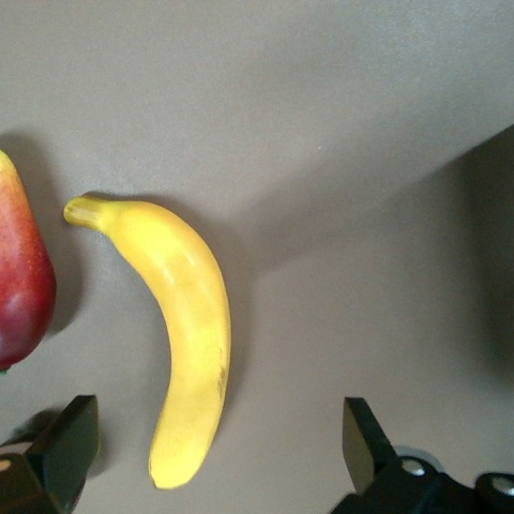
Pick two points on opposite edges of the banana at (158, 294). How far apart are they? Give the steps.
Actual span ≈ 15.3 cm
Edges: (127, 200), (209, 446)
Span in pixels = √((209 − 127)² + (446 − 200)²) = 259 px
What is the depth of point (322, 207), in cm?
24.2
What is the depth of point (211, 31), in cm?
21.7
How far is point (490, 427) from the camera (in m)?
0.282
